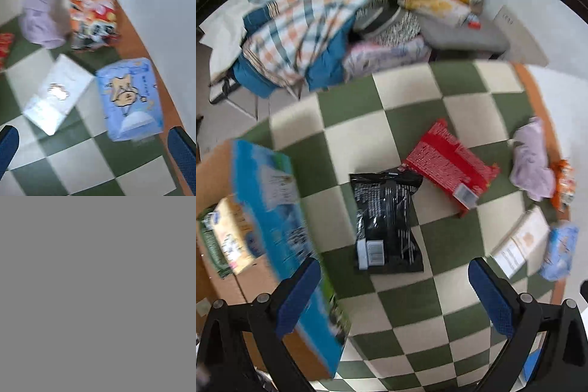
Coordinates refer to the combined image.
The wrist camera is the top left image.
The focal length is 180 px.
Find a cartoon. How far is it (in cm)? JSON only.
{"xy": [130, 99], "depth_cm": 19.5}
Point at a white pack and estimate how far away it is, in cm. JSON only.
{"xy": [59, 95], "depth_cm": 23.0}
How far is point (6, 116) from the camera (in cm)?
24.1
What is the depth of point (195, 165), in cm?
6.9
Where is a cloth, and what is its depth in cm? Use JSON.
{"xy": [82, 192], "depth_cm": 22.6}
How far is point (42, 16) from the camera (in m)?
0.20
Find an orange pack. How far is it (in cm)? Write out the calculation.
Pixel: (94, 14)
Edges: (70, 18), (116, 16)
Size in the image = √((116 − 70)² + (18 − 16)²) = 46 px
Physical size ≈ 5.2 cm
Distance = focal length × physical size ÷ size in the image = 180 × 5.2 ÷ 46 = 20.3 cm
